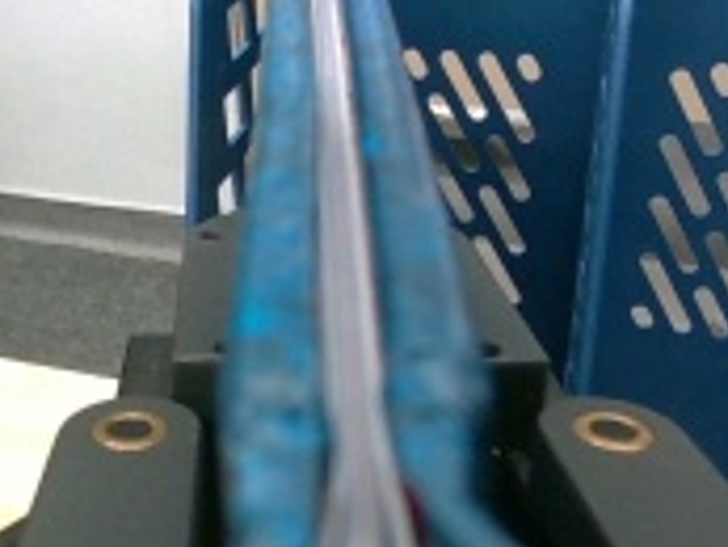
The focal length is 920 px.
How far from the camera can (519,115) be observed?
27.1 cm

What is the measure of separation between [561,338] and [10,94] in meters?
1.552

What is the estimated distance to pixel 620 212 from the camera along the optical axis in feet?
0.908

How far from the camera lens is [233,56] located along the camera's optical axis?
0.203 meters

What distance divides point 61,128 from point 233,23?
1.553 m

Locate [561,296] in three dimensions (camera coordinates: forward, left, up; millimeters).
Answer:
(298, -61, -7)

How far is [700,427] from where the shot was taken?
12.21 inches

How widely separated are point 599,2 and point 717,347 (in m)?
0.113

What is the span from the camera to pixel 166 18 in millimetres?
1466

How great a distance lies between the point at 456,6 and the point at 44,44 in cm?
146.2

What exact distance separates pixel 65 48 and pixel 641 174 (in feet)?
4.775

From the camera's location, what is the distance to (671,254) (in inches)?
11.07

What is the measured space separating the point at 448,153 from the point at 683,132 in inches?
2.56

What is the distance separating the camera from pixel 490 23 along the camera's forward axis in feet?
0.841

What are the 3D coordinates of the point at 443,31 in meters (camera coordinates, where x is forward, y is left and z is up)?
(0.261, -0.022, 0.069)

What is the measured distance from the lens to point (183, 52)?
1495 mm

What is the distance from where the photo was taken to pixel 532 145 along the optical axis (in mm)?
275

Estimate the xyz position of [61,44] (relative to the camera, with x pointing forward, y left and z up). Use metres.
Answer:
(1.541, 0.535, 0.405)
